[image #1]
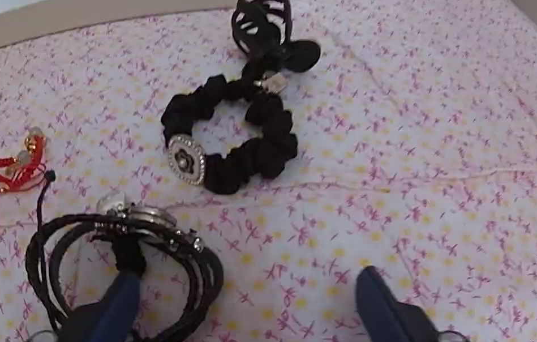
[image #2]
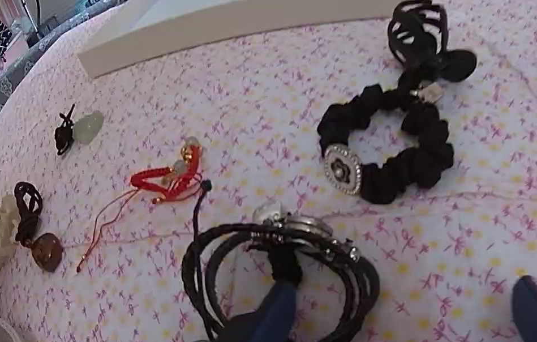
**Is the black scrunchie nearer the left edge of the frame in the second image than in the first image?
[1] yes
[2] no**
2

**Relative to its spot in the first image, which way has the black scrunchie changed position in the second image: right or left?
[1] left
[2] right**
2

